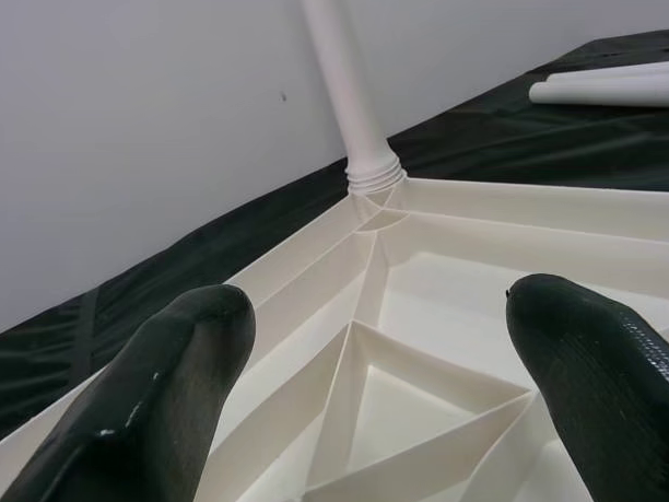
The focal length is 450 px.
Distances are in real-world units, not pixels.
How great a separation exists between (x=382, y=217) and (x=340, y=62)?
0.422 ft

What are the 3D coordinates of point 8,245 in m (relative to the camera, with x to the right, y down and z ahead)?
(-0.329, -0.005, 0.456)

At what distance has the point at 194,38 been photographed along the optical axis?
46.8cm

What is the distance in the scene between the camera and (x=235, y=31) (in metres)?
0.481

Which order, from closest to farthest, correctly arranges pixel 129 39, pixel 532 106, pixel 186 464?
pixel 186 464, pixel 129 39, pixel 532 106

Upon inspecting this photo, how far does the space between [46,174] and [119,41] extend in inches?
5.96

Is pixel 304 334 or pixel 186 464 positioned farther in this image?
pixel 304 334

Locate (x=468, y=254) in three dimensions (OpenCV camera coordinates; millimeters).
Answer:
(100, 3, 332)

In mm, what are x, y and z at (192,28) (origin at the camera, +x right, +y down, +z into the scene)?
(-147, -230, 465)

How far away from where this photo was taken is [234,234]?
506 mm

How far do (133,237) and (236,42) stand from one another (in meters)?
0.243

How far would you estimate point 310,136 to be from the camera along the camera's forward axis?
553 mm

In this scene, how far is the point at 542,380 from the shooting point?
89mm

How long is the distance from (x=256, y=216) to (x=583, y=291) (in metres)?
0.472

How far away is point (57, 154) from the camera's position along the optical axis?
0.451 meters

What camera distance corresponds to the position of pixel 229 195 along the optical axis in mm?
534

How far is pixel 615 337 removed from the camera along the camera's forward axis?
6.9 cm

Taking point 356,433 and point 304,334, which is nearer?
point 356,433

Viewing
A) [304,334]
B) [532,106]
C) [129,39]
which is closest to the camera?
[304,334]

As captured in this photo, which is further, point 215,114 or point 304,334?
point 215,114

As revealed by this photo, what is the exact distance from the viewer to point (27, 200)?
0.452 m

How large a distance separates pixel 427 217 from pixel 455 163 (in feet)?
0.531

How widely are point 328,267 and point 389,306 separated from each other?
0.059 meters
